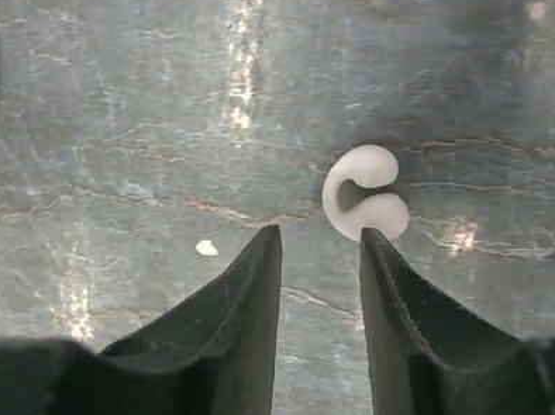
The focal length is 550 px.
- What's the depth of the spot at pixel (476, 259) in this frame?
- 159 millimetres
- Does the spot at pixel (251, 380) appear deeper in the image than the spot at pixel (550, 172)? Return a boolean.
- False
- quick check: the spot at pixel (458, 58) or the spot at pixel (235, 394) closer to cam?
- The spot at pixel (235, 394)
- At what distance from the camera does the spot at pixel (526, 24) appear?
- 125 millimetres
- Tell me the distance from the camera to the spot at pixel (281, 187).
- 168 millimetres
- What's the 3D distance the spot at pixel (550, 172) to the spot at pixel (281, 187)?
- 76 millimetres
